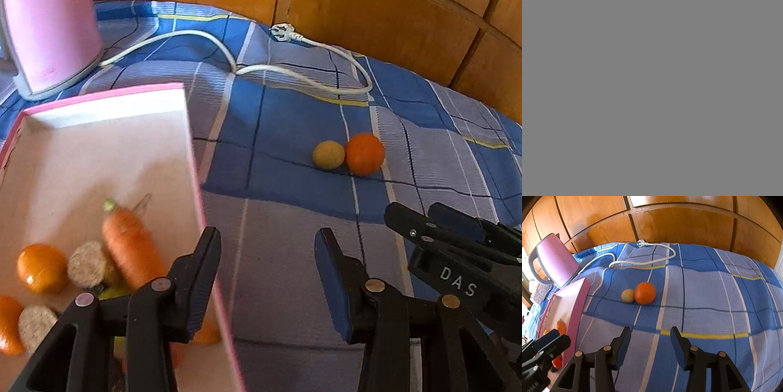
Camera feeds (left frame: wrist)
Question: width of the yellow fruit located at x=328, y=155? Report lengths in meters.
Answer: 0.030

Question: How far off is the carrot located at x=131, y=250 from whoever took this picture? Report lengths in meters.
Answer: 0.128

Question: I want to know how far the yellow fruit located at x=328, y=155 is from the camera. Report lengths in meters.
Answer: 0.225

